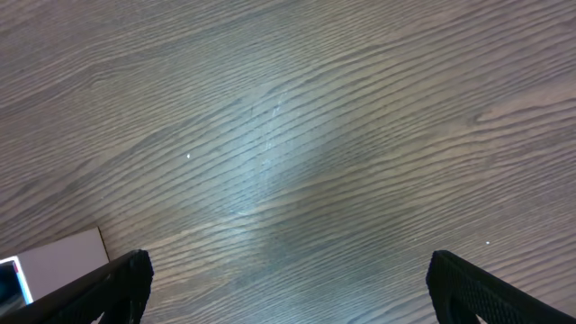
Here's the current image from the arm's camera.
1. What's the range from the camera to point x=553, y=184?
around 32.8 cm
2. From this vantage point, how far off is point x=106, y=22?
around 34.0 cm
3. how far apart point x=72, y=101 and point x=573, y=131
around 57.8 cm
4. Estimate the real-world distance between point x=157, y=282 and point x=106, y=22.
around 31.0 cm
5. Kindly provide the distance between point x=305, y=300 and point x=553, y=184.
around 31.0 cm
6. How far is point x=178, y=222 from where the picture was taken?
around 33.7 cm
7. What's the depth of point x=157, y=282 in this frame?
around 33.6 cm
